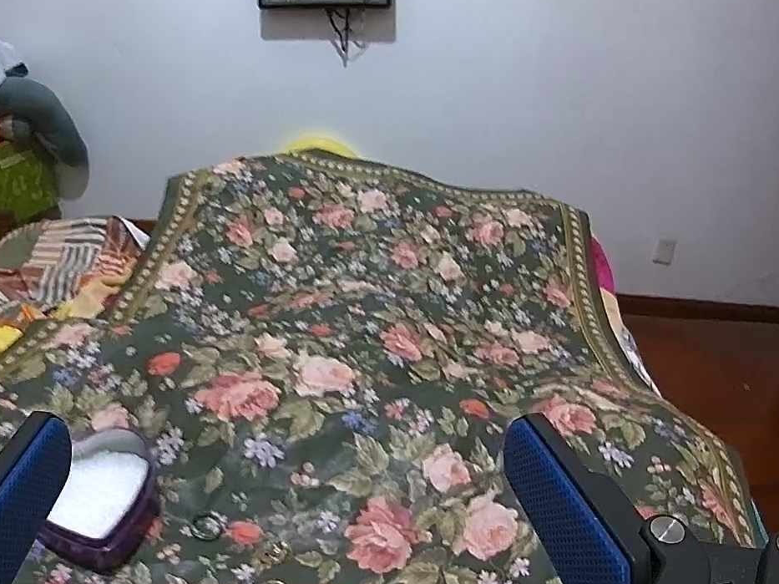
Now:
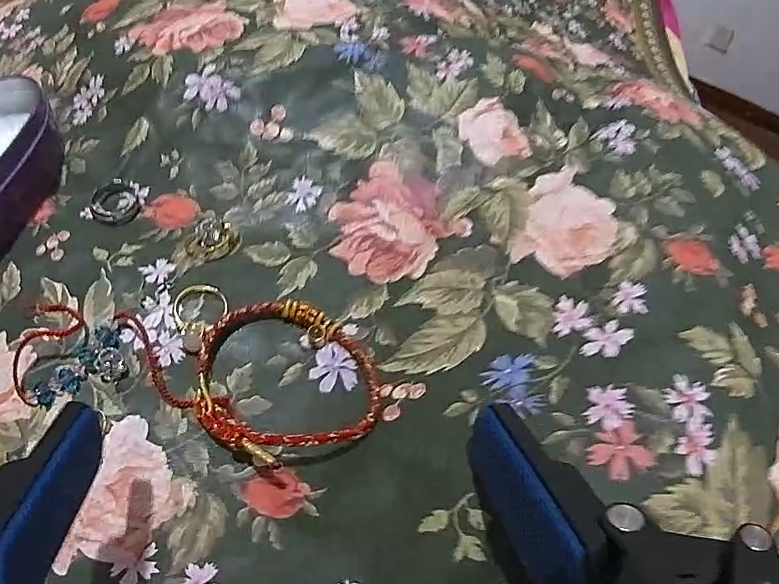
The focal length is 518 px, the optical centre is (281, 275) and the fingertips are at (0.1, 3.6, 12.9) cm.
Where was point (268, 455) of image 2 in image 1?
out of view
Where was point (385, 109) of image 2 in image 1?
[376, 461]
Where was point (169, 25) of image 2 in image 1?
[225, 392]
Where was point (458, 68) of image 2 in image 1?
[423, 425]
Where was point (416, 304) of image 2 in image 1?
[400, 583]
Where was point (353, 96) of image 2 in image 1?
[356, 453]
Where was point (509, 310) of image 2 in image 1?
[453, 582]
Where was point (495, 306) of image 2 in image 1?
[445, 580]
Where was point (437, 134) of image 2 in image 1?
[410, 475]
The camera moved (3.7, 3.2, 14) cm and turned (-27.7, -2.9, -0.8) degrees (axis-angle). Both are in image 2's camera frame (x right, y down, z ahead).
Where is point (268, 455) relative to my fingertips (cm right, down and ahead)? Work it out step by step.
Same point in image 1: out of view, so can't triangulate
Depth by eye: about 13.1 cm
Right of the camera: about -0.4 cm
Down from the camera: about 4.8 cm
From the fingertips = (right, down, depth) - fingertips = (-0.4, 4.8, 13.1) - (0.1, 3.6, 12.9) = (-0.5, 1.2, 0.2) cm
Would closing now pinch that exact spot? maybe
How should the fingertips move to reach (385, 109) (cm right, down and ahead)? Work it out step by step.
Same point in image 1: (376, 461)
Lens distortion: too large to triangulate
Depth by eye: about 21.8 cm
Right of the camera: about 4.6 cm
Down from the camera: about -7.3 cm
From the fingertips = (right, down, depth) - fingertips = (4.6, -7.3, 21.8) - (0.1, 3.6, 12.9) = (4.5, -10.9, 8.9) cm
Would closing now pinch that exact spot? no
